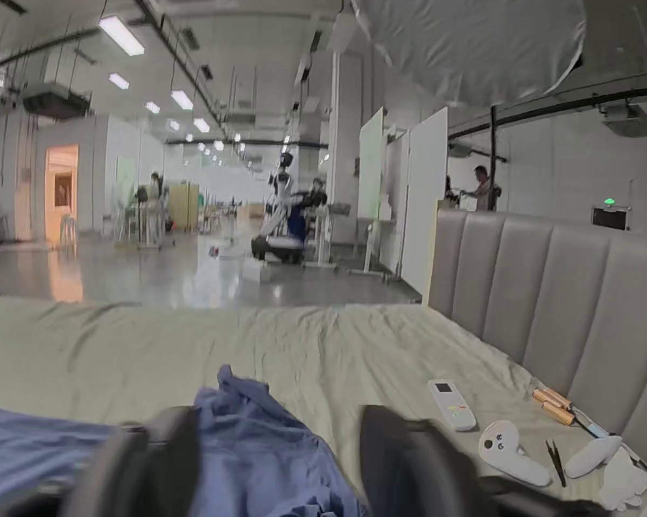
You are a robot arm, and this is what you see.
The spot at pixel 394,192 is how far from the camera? 3.80 metres
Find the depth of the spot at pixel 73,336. 0.57 metres
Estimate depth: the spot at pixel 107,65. 4.81 metres
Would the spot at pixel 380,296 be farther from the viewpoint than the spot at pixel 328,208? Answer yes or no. No
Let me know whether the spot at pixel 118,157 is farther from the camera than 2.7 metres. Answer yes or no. Yes
